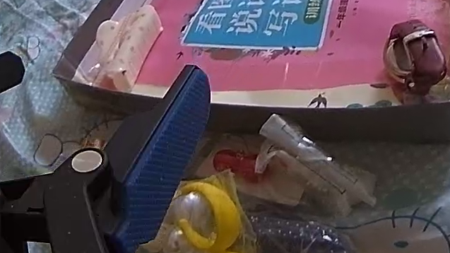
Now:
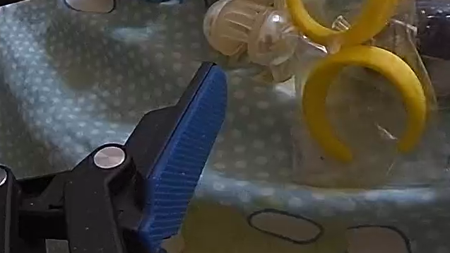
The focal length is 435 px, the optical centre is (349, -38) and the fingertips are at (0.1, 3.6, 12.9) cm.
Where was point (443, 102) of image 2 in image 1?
out of view
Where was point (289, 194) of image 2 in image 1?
out of view
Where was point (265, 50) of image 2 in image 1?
[174, 251]
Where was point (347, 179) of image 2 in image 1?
out of view
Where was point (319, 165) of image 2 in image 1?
out of view
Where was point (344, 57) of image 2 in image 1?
out of view
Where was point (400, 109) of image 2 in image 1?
out of view
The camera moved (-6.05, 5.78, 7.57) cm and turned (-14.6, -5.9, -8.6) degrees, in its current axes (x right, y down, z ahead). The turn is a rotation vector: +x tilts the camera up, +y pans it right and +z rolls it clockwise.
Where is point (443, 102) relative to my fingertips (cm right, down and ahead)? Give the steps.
Same point in image 1: out of view, so can't triangulate
Depth ≈ 13.8 cm
Right of the camera ≈ 3.2 cm
Down from the camera ≈ 4.7 cm
From the fingertips = (right, down, depth) − fingertips = (3.2, 4.7, 13.8) − (0.1, 3.6, 12.9) = (3.1, 1.1, 0.9) cm
Is that point where the fingertips would close? maybe
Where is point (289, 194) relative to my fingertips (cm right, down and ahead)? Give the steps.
Same point in image 1: out of view, so can't triangulate
Depth ≈ 11.2 cm
Right of the camera ≈ -1.7 cm
Down from the camera ≈ 6.7 cm
From the fingertips = (right, down, depth) − fingertips = (-1.7, 6.7, 11.2) − (0.1, 3.6, 12.9) = (-1.8, 3.1, -1.7) cm
Is that point where the fingertips would close? no
